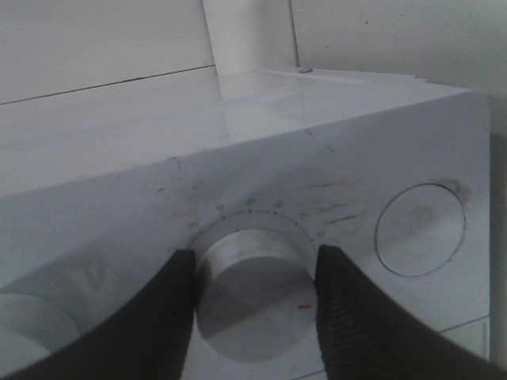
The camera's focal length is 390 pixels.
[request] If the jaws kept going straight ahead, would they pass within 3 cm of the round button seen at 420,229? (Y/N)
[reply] N.
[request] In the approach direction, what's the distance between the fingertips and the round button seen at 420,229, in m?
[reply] 0.023
